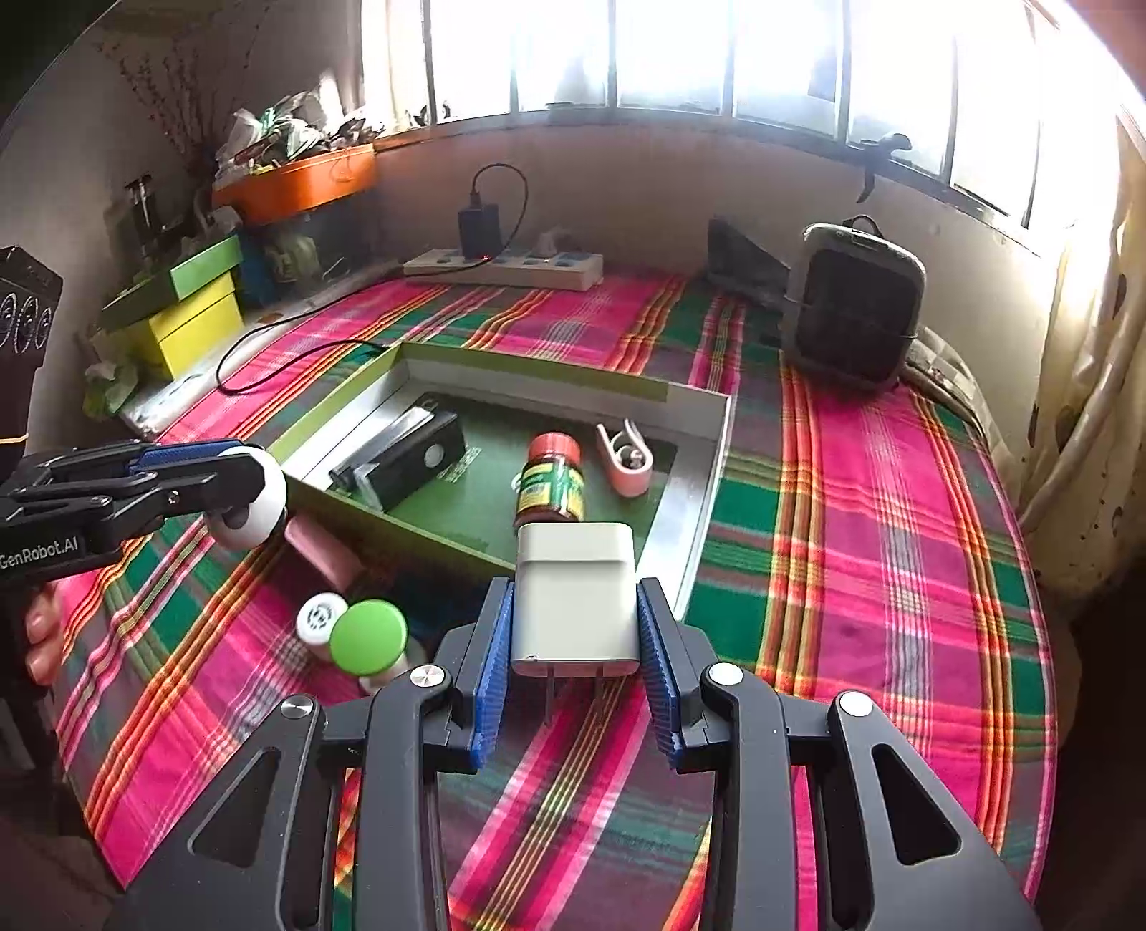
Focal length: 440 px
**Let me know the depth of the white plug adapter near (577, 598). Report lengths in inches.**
4.3

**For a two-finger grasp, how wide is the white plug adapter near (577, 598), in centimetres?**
3.1

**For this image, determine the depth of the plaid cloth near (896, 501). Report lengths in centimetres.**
23.0

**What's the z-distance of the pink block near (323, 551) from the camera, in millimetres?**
187

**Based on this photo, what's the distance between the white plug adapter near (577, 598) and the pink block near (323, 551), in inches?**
5.7

